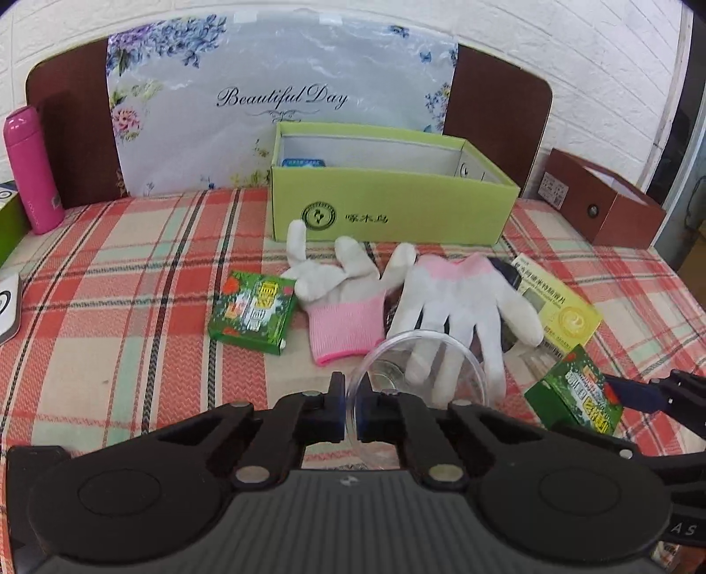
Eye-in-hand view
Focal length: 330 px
Give the depth of the open lime-green box at x=388, y=203 relative to the camera. It's 0.329 metres away.
Compare the surface at x=468, y=282 with the surface at x=433, y=110: which one is closer to the camera? It's the surface at x=468, y=282.
Compare the depth of the surface at x=324, y=212 and the surface at x=629, y=288. Which is farther? The surface at x=629, y=288, I'd say.
